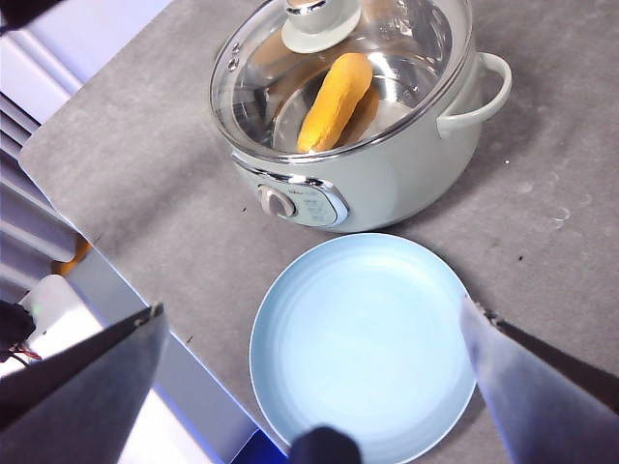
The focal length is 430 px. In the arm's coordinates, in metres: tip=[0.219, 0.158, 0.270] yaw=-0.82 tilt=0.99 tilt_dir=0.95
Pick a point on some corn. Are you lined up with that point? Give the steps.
Corn: at (336, 101)
Going straight down, the gripper lands at: (408, 440)
Gap right in the picture ≈ -0.026 m
Gap up in the picture ≈ 0.286 m
Picture right, in the arm's axes = (cos(yaw), sin(yaw)) = (cos(-0.82), sin(-0.82)) = (0.682, -0.731)
Picture up, in the arm's axes = (-sin(yaw), cos(yaw)) = (0.731, 0.682)
Move = gap right * picture right + gap up * picture up = -0.026 * (0.682, -0.731) + 0.286 * (0.731, 0.682) = (0.191, 0.214) m
Goal = tip + move = (0.219, 0.158) + (0.191, 0.214) = (0.410, 0.372) m
Length of the move = sqrt(0.191^2 + 0.214^2) = 0.287 m
Lined up (within 0.02 m)? 0.287 >= 0.02, so no
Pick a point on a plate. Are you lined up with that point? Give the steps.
Plate: at (363, 342)
Going straight down, the gripper lands at: (408, 440)
Gap right in the picture ≈ -0.031 m
Gap up in the picture ≈ 0.081 m
Picture right, in the arm's axes = (cos(yaw), sin(yaw)) = (cos(-0.82), sin(-0.82)) = (0.682, -0.731)
Picture up, in the arm's axes = (-sin(yaw), cos(yaw)) = (0.731, 0.682)
Move = gap right * picture right + gap up * picture up = -0.031 * (0.682, -0.731) + 0.081 * (0.731, 0.682) = (0.038, 0.078) m
Goal = tip + move = (0.219, 0.158) + (0.038, 0.078) = (0.257, 0.236) m
Length of the move = sqrt(0.038^2 + 0.078^2) = 0.087 m
Lined up (within 0.02 m)? 0.087 >= 0.02, so no
